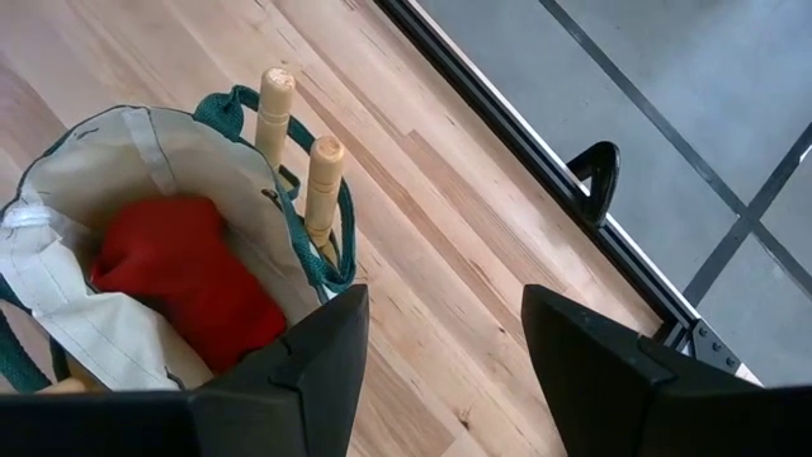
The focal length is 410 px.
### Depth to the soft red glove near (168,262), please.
The depth is 25.6 centimeters.

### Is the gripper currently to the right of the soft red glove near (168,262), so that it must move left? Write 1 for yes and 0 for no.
1

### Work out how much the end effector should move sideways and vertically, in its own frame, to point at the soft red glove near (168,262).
Move 16.5 centimeters left and 5.4 centimeters down.

